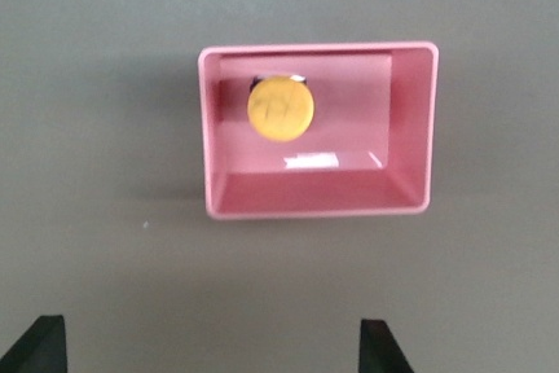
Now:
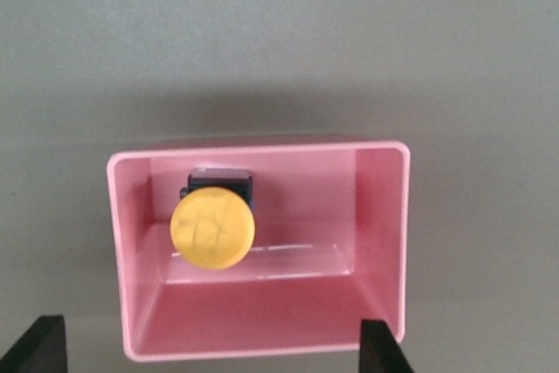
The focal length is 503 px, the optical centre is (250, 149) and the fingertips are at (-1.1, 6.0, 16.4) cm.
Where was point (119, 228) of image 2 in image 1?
[206, 109]
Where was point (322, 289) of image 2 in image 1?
[362, 177]
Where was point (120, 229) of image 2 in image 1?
[207, 111]
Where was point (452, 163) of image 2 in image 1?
[473, 74]
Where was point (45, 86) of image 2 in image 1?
[137, 4]
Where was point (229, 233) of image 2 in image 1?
[294, 110]
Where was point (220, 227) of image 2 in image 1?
[287, 105]
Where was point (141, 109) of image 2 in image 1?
[215, 24]
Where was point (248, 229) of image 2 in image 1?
[308, 107]
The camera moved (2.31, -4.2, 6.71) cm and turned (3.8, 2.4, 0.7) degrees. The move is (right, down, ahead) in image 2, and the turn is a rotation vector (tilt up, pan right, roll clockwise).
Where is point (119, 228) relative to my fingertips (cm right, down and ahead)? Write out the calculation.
In image 1: (206, 109)
Lens distortion: small
With the camera's turn undone = (206, 109) rotated by (-3.8, -2.4, -0.7) degrees = (185, 143)
Shift in y = 143 − 228 = -85 px
Pixels from centre = 143 − 149 = -6 px
Depth = (focal length × move down − pixels from centre × move ahead) / shift = (503 × (-4.2) − (-6) × 6.71) / (-85) = (-2112.6 − (-40.26)) / (-85) = -2072.34 / (-85) = 24.4 cm
Right of the camera = (x − centre x) × depth / focal length = (119 − 250) × 24.4 / 503 = -6.4 cm
Down from the camera = (y − centre y) × depth / focal length = (228 − 149) × 24.4 / 503 = 3.8 cm
From the fingertips = (right, down, depth) − fingertips = (-6.4, 3.8, 24.4) − (-1.1, 6.0, 16.4) = (-5.3, -2.2, 8.0) cm
Would the fingertips close on that exact spot? no
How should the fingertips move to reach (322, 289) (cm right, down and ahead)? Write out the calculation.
In image 1: (362, 177)
Lens distortion: small
With the camera's turn undone = (362, 177) rotated by (-3.8, -2.4, -0.7) degrees = (341, 209)
Shift in y = 209 − 289 = -80 px
Pixels from centre = 209 − 149 = 60 px
Depth = (focal length × move down − pixels from centre × move ahead) / shift = (503 × (-4.2) − 60 × 6.71) / (-80) = (-2112.6 − 402.6) / (-80) = -2515.2 / (-80) = 31.4 cm
Right of the camera = (x − centre x) × depth / focal length = (322 − 250) × 31.4 / 503 = 4.5 cm
Down from the camera = (y − centre y) × depth / focal length = (289 − 149) × 31.4 / 503 = 8.7 cm
From the fingertips = (right, down, depth) − fingertips = (4.5, 8.7, 31.4) − (-1.1, 6.0, 16.4) = (5.6, 2.7, 15.0) cm
Would the fingertips close on that exact spot? no
